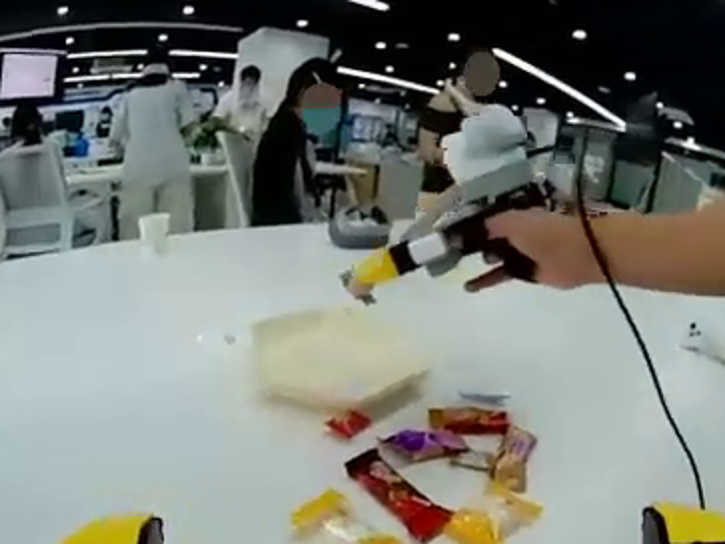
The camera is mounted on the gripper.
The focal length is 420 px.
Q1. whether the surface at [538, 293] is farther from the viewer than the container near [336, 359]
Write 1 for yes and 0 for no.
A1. 1

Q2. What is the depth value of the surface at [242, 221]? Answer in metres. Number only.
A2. 1.326

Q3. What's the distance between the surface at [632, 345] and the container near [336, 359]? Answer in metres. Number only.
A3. 0.528

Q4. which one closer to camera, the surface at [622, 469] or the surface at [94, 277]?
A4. surface at [622, 469]

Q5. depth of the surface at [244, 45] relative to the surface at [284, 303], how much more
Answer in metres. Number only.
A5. 4.561

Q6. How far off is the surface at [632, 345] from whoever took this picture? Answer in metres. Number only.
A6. 0.636

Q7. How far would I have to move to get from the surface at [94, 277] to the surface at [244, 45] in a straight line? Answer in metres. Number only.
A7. 5.675

